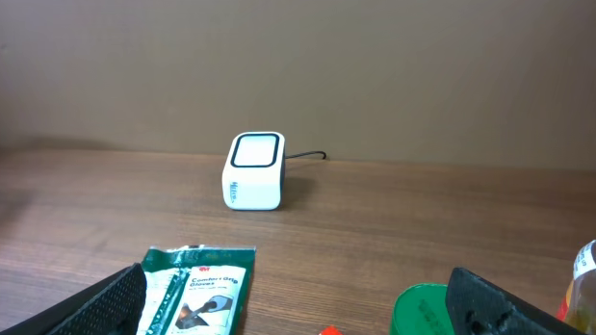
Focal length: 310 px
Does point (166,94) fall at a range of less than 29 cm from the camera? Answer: no
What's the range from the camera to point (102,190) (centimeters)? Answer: 57.4
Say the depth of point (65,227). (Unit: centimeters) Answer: 46.8
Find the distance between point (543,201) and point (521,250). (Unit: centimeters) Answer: 14.3
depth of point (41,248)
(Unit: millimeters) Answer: 425
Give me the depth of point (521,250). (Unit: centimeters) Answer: 37.2
